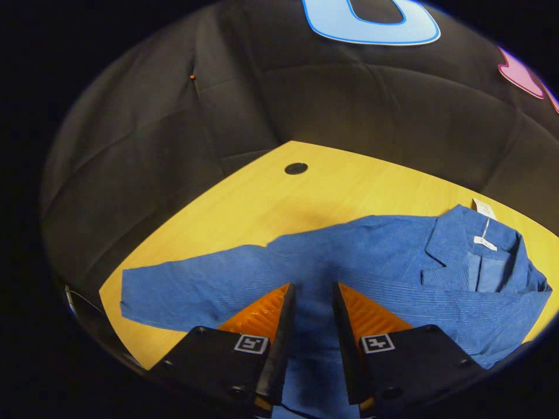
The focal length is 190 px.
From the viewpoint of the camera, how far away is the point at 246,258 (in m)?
0.238

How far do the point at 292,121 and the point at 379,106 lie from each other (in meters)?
0.255

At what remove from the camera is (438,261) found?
0.157 metres

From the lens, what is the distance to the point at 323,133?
44.6cm

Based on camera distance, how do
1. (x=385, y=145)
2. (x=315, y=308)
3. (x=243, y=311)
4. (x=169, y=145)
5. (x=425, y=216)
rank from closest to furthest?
(x=243, y=311)
(x=315, y=308)
(x=425, y=216)
(x=385, y=145)
(x=169, y=145)

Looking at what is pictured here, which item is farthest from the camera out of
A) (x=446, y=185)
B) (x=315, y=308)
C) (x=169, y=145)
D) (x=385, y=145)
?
(x=169, y=145)

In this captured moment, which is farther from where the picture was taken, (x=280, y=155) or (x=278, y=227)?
(x=280, y=155)

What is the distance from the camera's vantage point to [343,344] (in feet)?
0.219

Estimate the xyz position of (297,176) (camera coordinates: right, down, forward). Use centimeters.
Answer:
(3.8, -8.0, 38.9)

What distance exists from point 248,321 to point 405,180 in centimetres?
37.9

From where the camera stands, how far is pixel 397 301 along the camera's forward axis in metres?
0.134

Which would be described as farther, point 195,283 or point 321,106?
point 321,106

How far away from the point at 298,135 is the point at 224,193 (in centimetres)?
28.5

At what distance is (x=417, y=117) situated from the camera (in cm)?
24.3

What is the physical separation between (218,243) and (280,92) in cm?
44.5

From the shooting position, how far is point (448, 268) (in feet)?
0.468

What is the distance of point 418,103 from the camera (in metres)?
0.219

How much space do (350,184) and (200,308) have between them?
34.4 centimetres

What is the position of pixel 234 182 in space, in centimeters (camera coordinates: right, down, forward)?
(-10.9, -7.3, 43.2)

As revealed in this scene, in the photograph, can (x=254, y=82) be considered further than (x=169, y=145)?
No

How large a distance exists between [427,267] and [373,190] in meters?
0.193

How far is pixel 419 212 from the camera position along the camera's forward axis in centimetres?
24.0

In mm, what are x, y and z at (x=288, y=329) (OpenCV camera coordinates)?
(2, 75, 82)
